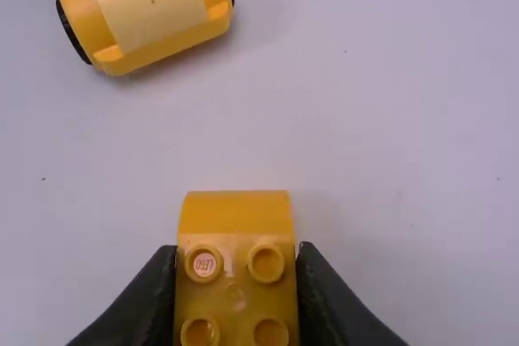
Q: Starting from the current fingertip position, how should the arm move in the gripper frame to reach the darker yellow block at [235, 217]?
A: 1 mm left, 16 mm up, 0 mm forward
